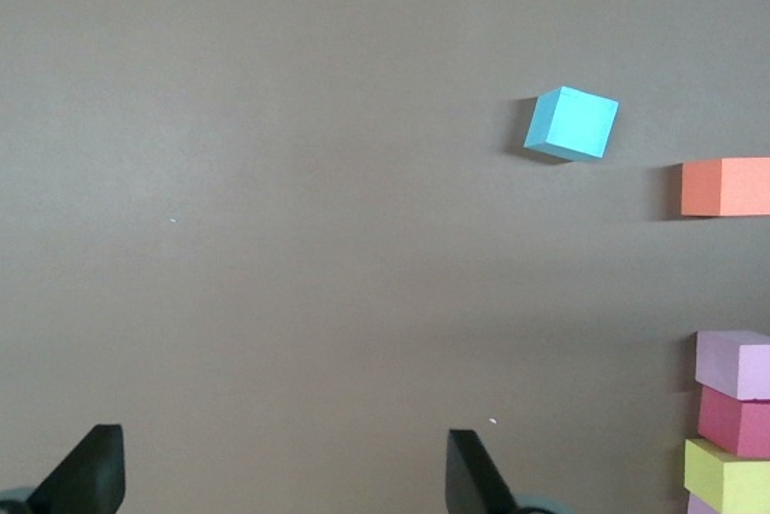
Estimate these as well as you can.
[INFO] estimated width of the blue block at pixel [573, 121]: 0.081 m
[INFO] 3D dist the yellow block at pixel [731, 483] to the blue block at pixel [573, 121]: 0.421 m
